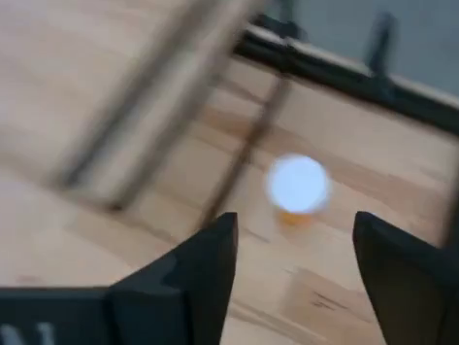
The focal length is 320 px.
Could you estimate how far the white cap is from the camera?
About 0.241m.

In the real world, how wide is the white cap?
About 0.046m, judging by the image.

